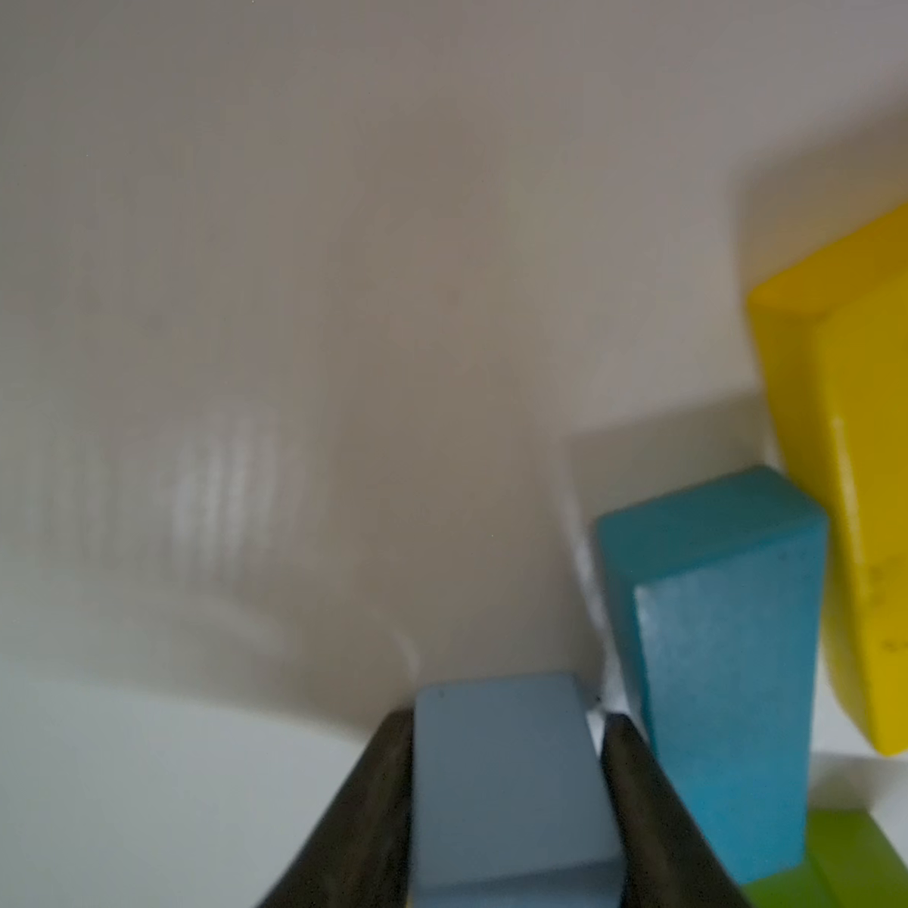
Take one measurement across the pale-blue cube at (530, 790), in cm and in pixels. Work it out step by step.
True size ≈ 2.9 cm
Edges: (412, 790), (607, 790)
Size in the image = 607 − 412 = 195 px
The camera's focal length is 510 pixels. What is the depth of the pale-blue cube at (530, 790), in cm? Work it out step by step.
Distance from the camera = focal length × true size ÷ size in the image = 510 × 2.9 ÷ 195 = 7.6 cm
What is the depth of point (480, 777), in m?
0.076
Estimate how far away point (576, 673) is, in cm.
9.6
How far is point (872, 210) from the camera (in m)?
0.064
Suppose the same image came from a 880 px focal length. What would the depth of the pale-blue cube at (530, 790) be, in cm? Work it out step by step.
Distance from the camera = focal length × true size ÷ size in the image = 880 × 2.9 ÷ 195 = 13.1 cm
